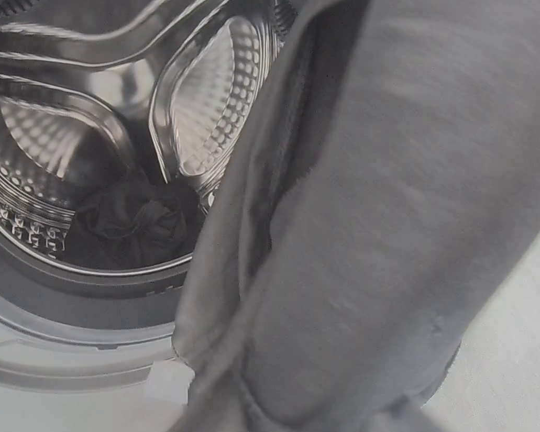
The camera is separated from the steel drum @ (109, 111) by 13.5 inches.
When the spot at (62, 310) and the spot at (103, 279) are compared by camera distance, the farther is the spot at (103, 279).
Measured from the camera, the farther of the spot at (466, 392) and the spot at (116, 96) is the spot at (466, 392).
